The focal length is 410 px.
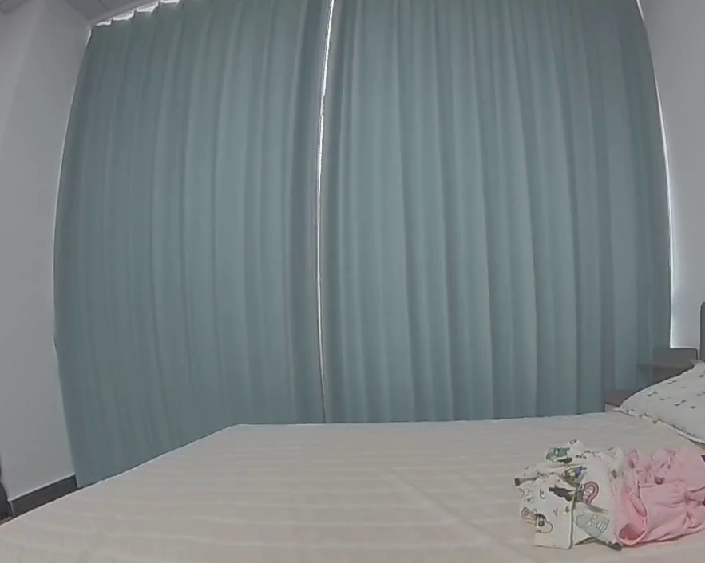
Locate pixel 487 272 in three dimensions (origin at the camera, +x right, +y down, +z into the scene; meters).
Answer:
(0.601, -0.057, 1.846)

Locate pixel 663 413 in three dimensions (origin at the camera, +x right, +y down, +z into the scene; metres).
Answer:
(0.982, 0.378, 1.028)

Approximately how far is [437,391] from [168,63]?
2359 mm

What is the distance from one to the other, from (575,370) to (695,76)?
150.4 cm

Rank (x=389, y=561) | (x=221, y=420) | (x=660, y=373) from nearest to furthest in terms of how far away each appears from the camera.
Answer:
1. (x=389, y=561)
2. (x=660, y=373)
3. (x=221, y=420)

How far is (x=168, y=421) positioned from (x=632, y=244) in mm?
2491

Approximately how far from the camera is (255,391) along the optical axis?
198.0 centimetres

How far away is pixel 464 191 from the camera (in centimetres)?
191.9

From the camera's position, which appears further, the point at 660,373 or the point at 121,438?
the point at 121,438

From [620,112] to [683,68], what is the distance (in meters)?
0.383

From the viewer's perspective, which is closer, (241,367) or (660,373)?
(660,373)

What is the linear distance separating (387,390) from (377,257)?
2.006 feet

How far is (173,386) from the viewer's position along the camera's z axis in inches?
81.70

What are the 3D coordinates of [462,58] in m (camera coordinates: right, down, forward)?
(0.491, -1.153, 2.030)

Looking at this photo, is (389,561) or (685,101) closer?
(389,561)

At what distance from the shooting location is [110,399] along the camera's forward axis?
7.041 ft

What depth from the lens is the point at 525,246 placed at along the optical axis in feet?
5.987

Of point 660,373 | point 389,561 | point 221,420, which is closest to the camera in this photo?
point 389,561

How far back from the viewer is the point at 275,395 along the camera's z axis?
195.6 centimetres

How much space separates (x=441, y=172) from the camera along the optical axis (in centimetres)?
195.2

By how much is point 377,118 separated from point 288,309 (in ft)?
3.268

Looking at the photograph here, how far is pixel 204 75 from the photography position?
2.289m

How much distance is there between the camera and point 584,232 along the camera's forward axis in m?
1.796
